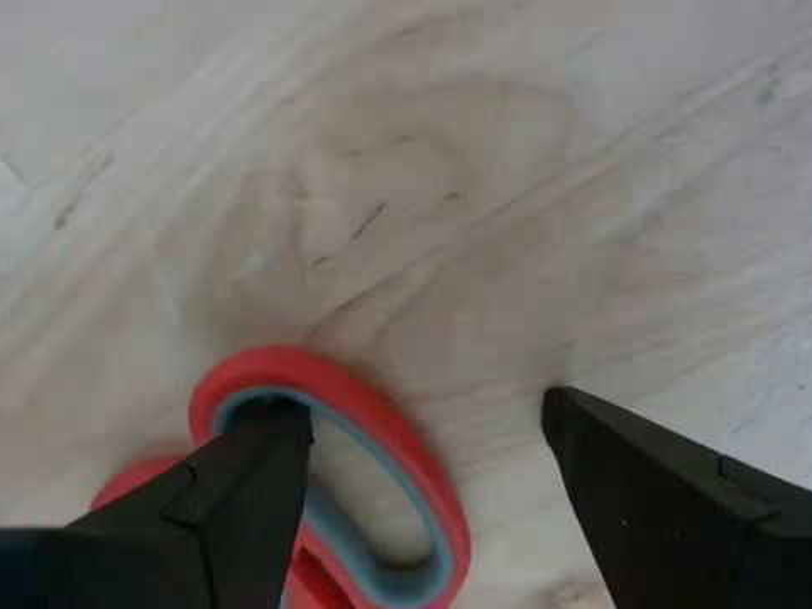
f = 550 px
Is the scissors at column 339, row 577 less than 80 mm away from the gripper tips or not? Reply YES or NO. YES
